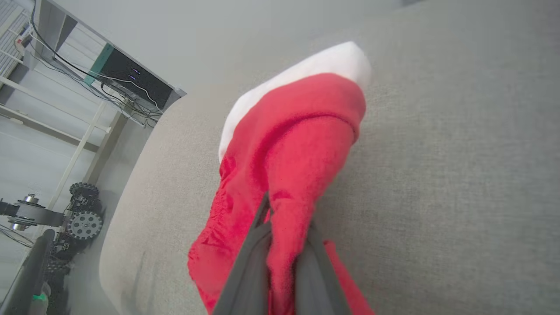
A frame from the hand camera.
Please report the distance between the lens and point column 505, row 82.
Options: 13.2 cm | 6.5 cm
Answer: 13.2 cm
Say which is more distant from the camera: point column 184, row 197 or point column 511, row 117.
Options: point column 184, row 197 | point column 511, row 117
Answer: point column 184, row 197
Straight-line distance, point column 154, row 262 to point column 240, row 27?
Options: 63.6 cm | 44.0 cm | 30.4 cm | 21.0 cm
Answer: 63.6 cm
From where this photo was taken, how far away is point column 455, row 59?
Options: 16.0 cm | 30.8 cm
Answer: 16.0 cm
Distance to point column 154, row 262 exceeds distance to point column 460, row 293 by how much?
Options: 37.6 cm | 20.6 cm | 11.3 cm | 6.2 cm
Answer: 20.6 cm
